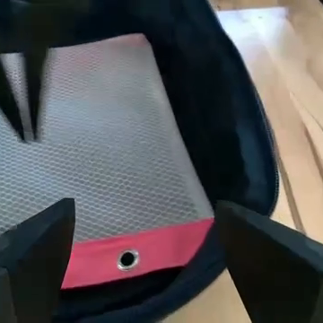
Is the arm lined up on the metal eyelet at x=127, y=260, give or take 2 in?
No

